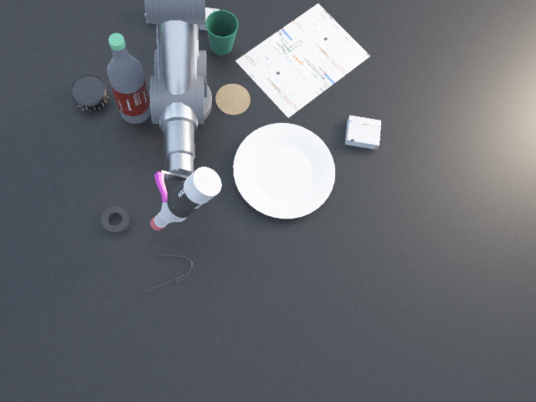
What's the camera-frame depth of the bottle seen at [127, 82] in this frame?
around 1.22 metres
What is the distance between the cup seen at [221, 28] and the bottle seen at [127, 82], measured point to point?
around 0.36 metres
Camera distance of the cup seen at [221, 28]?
around 1.47 metres
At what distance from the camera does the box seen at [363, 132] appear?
around 1.42 metres
